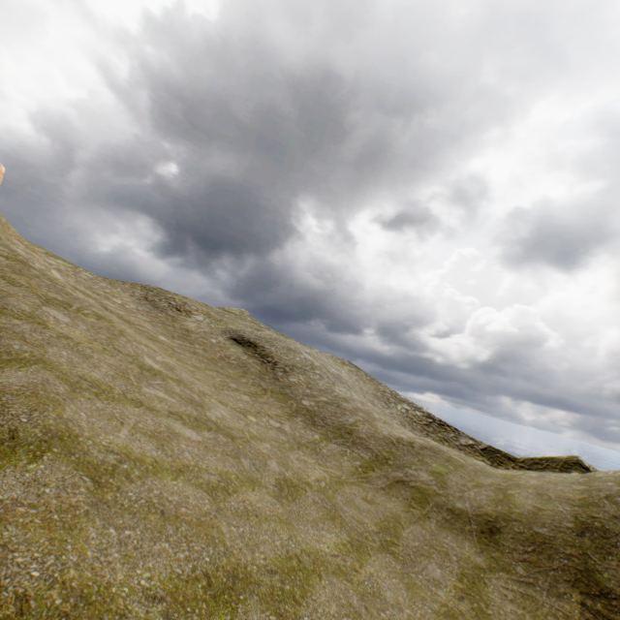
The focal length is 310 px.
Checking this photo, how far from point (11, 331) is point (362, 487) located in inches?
592

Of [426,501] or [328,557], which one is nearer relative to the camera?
[328,557]

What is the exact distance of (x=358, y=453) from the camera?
18.1 metres

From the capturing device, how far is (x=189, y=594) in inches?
219

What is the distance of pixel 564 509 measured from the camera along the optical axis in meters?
14.0

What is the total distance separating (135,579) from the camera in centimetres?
511

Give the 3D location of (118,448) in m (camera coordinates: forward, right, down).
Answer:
(7.41, -4.58, 3.30)

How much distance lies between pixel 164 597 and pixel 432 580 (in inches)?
359

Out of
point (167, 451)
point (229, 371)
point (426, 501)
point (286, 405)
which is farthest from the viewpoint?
point (229, 371)

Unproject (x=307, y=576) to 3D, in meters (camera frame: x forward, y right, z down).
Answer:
(7.80, -0.06, 6.72)

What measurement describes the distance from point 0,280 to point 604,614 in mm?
23574

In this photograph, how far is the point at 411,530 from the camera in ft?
41.3

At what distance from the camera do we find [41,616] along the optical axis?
3.89 meters

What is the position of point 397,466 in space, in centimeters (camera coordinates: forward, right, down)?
(1744, 493, 880)

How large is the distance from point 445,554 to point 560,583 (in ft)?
12.3

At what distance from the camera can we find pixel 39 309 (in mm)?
11328

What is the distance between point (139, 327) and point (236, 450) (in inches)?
617

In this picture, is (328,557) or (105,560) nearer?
(105,560)

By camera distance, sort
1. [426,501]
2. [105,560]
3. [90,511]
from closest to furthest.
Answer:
[105,560], [90,511], [426,501]

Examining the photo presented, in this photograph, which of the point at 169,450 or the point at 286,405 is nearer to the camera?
the point at 169,450

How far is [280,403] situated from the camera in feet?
72.0

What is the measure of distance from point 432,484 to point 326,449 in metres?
5.78

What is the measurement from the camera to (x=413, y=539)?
12.0 meters
